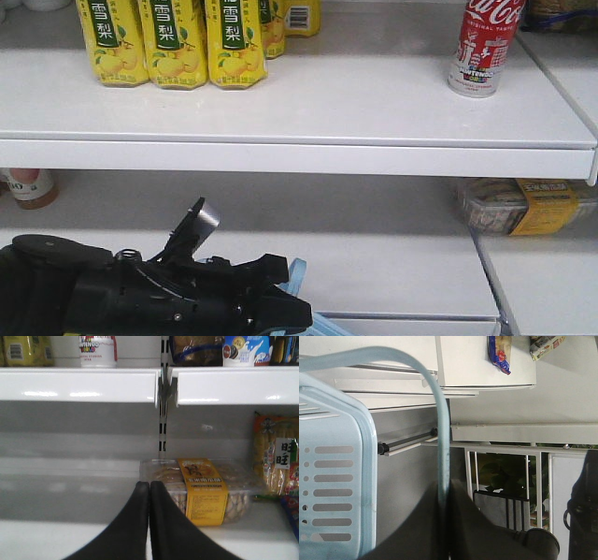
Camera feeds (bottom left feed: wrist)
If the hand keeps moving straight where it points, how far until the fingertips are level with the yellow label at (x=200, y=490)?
10.2 in.
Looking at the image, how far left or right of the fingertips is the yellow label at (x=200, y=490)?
3.7 in right.
